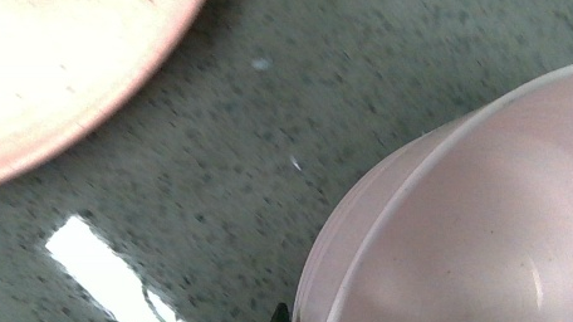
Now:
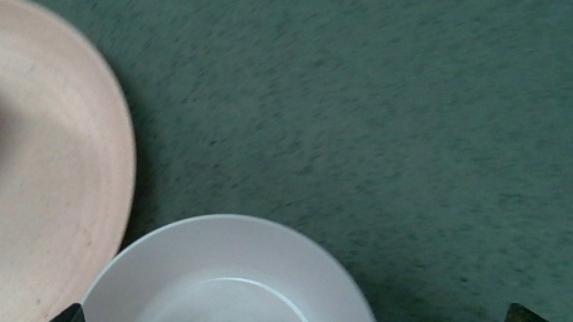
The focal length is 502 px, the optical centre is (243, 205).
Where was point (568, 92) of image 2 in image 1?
out of view
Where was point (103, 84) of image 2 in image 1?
out of view
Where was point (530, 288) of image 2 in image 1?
out of view
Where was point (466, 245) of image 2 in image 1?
out of view
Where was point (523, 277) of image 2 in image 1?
out of view
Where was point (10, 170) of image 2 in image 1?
out of view
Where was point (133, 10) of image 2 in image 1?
out of view
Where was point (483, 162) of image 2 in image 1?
out of view
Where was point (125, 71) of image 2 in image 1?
out of view
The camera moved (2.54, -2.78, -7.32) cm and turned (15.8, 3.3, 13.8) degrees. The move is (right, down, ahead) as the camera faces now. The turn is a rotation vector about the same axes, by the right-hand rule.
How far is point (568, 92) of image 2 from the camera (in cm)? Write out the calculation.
Same point in image 1: out of view, so can't triangulate
Depth ≈ 26.6 cm
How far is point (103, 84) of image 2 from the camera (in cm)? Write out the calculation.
Same point in image 1: out of view, so can't triangulate
Depth ≈ 24.3 cm
